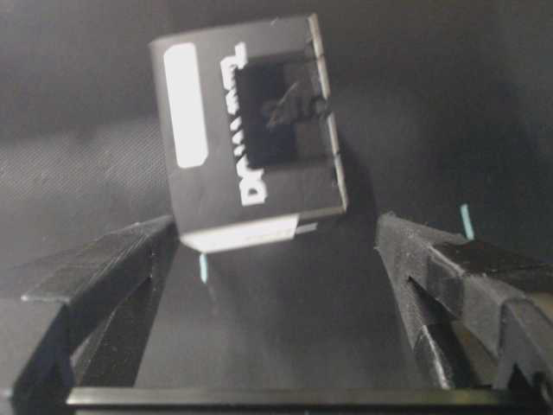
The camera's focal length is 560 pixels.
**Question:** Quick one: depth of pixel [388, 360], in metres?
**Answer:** 0.200

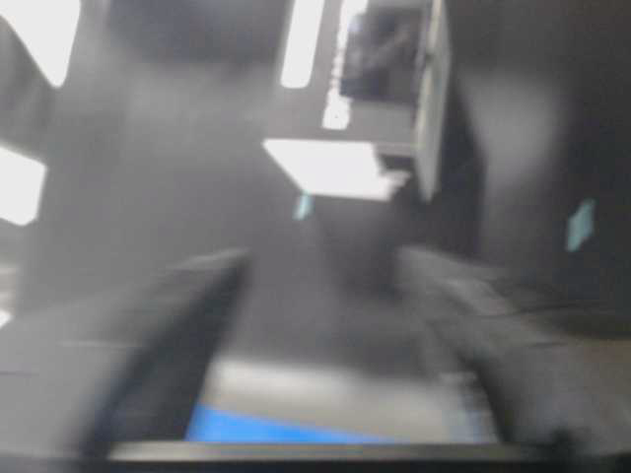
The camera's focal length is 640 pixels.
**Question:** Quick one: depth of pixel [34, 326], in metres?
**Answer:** 0.091

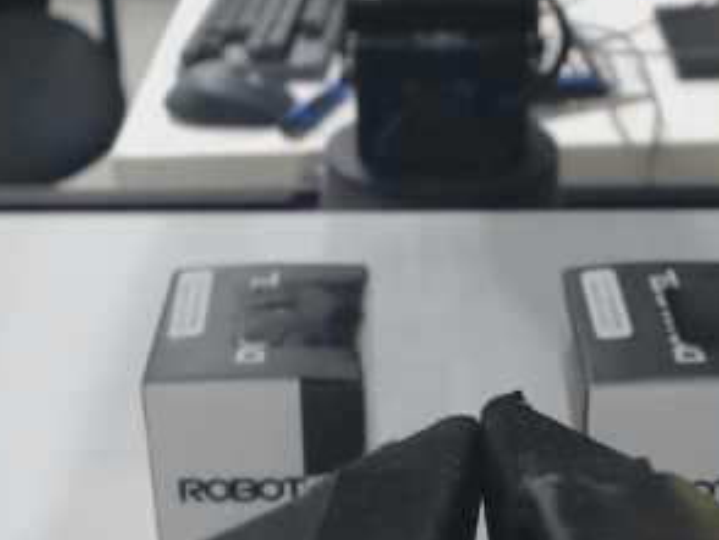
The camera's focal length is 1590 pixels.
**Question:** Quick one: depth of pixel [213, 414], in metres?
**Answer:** 0.351

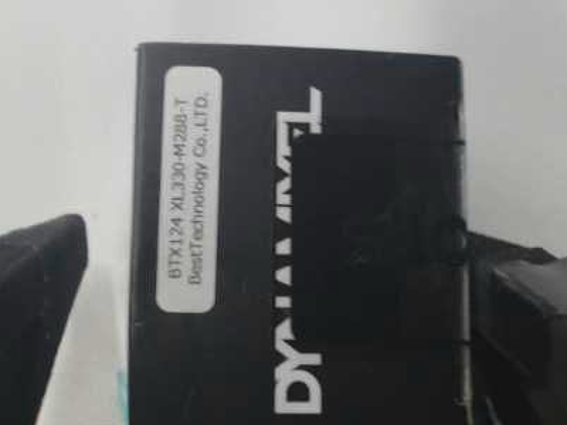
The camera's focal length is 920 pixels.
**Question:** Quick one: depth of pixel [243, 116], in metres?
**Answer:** 0.130

